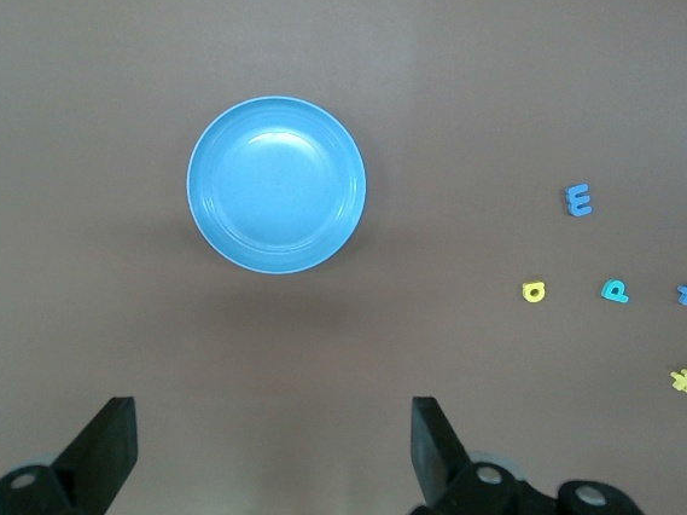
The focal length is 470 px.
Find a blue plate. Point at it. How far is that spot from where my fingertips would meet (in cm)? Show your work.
Where the fingertips would meet: pixel (275, 407), depth ≈ 16.4 cm
Blue plate: pixel (277, 184), depth ≈ 53.3 cm
Ahead = object depth − fingertip depth = 53.3 − 16.4 = 36.9 cm
Right of the fingertips ≈ -2.1 cm
Down from the fingertips ≈ -11.4 cm
Straight-line distance = √(ahead² + right² + down²) = √(36.9² + (-2.1)² + (-11.4)²) = 38.7 cm
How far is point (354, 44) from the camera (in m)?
0.51
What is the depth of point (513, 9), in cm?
50.7
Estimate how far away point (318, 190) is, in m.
0.53
